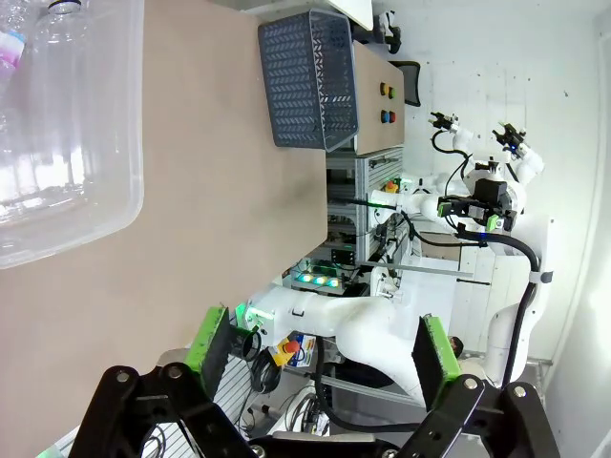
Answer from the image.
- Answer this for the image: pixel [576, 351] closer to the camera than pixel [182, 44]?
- nope
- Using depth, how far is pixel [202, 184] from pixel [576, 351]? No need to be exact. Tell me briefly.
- 303 cm or so.
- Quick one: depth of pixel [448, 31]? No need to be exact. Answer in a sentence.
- That's 214 cm.
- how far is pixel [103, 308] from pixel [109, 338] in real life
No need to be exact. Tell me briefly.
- Roughly 5 cm in a straight line.
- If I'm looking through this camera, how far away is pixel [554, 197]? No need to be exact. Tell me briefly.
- Roughly 216 cm.
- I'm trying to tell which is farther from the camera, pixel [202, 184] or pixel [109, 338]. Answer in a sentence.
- Pixel [202, 184] is further away.
